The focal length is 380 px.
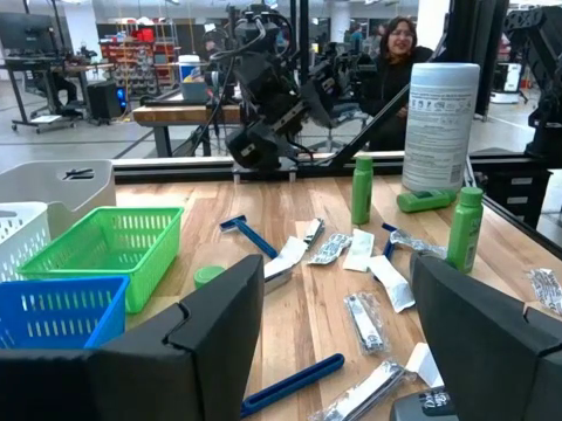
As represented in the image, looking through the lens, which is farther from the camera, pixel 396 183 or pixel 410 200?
pixel 396 183

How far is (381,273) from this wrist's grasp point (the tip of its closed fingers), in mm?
317

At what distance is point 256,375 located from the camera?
302 millimetres

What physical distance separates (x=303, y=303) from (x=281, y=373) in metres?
0.092

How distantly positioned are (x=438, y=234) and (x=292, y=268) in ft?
0.702

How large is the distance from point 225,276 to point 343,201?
1.804 feet

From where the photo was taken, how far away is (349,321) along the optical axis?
1.158 ft

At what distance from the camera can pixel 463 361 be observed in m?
0.078

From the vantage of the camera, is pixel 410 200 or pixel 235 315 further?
pixel 410 200

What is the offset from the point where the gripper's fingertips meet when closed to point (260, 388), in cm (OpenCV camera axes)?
(-3.3, 11.6, 18.1)

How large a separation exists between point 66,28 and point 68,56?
28.3cm

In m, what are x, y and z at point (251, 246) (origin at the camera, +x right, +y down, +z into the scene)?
(-0.038, 0.047, 0.500)

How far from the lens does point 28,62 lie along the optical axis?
166.42 inches

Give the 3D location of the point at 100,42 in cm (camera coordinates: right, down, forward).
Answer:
(-198.8, -185.6, 434.3)

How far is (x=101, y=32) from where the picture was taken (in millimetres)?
4331

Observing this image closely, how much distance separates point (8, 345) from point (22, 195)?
1.063ft

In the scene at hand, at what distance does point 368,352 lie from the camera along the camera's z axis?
0.315 m

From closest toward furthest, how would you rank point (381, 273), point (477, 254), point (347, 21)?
1. point (381, 273)
2. point (477, 254)
3. point (347, 21)

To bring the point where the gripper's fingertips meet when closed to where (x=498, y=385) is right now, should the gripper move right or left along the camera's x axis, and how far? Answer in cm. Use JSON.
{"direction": "right", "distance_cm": 2.2}

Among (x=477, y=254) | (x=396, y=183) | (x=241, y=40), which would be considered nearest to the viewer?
(x=477, y=254)

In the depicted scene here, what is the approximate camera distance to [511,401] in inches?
2.45

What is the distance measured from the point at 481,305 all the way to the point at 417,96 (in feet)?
2.037

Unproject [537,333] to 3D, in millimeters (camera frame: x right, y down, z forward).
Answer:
(44, 21, 61)

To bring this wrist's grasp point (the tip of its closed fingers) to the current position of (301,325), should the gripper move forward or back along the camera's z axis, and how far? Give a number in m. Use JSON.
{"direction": "forward", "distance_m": 0.244}

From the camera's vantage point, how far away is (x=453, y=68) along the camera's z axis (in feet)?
1.904

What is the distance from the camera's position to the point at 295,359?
12.38 inches

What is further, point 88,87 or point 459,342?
point 88,87
